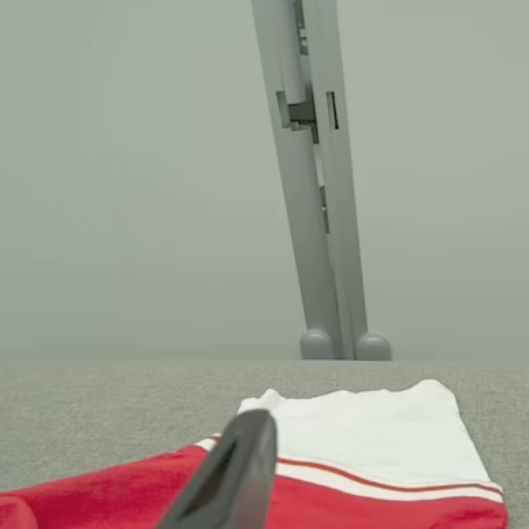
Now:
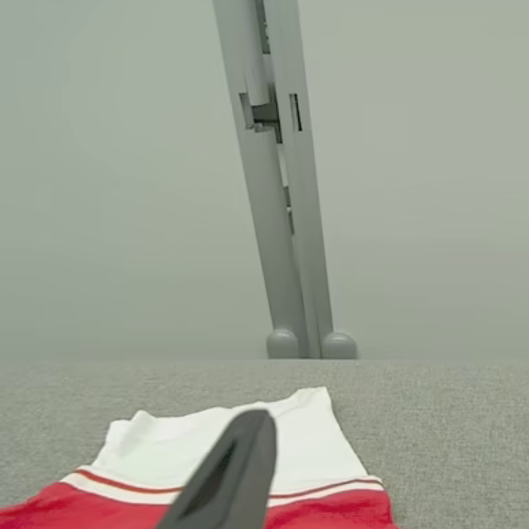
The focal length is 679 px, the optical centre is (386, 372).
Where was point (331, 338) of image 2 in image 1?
[365, 339]
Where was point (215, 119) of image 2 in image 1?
[249, 119]
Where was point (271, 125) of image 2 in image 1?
[307, 124]
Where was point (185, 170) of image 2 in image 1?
[221, 170]
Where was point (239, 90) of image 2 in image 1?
[276, 89]
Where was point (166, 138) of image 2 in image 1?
[202, 138]
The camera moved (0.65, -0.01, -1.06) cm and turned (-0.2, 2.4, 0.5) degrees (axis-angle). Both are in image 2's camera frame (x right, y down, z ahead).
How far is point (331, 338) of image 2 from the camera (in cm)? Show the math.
Match in image 1: (365, 339)
Lens distortion: small
With the camera's turn undone = (365, 339) rotated by (0.2, -2.4, -0.5) degrees = (336, 337)
Shift in x = 336 - 331 = 5 px, too small to triangulate
Estimated depth: about 79.2 cm
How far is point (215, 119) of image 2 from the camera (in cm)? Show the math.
Match in image 1: (249, 119)
Lens distortion: small
With the camera's turn undone = (249, 119) rotated by (0.2, -2.4, -0.5) degrees = (217, 115)
Shift in y = 115 - 119 = -4 px, too small to triangulate
Estimated depth: about 69.0 cm
